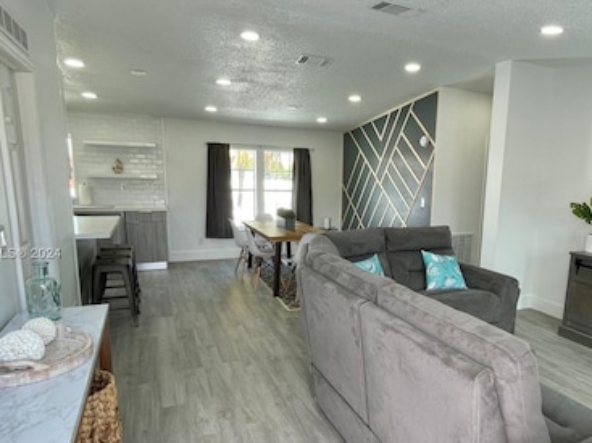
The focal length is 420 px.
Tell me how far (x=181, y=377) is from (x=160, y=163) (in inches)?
197

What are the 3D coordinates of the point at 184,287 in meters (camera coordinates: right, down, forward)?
(-1.34, 0.88, 5.72)

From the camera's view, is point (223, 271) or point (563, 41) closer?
point (563, 41)

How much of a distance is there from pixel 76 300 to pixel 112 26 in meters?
1.95

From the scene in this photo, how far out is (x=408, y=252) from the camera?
3.67 metres

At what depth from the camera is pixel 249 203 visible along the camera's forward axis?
7961 millimetres

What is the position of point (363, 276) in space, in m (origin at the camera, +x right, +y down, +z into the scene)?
(0.34, 0.27, 1.99)

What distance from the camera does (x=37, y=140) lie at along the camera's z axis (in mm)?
2646

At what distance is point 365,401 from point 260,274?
170 inches

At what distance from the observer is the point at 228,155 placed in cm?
756

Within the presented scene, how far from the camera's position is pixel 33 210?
2.65m

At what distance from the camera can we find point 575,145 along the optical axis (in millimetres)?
3778

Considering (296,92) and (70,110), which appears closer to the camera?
(296,92)

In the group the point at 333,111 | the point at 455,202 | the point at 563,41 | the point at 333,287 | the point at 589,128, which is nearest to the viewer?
the point at 333,287

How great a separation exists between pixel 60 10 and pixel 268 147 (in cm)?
484

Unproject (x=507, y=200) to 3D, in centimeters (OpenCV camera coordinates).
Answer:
(207, -20, 384)

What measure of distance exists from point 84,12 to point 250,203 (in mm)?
4937

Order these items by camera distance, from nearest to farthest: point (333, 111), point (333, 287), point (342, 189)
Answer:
point (333, 287) < point (333, 111) < point (342, 189)

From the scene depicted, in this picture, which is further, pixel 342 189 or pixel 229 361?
pixel 342 189

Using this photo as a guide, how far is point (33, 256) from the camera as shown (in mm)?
2505

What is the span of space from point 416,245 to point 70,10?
301cm

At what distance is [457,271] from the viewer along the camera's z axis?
343 centimetres

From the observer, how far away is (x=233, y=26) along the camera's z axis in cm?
320
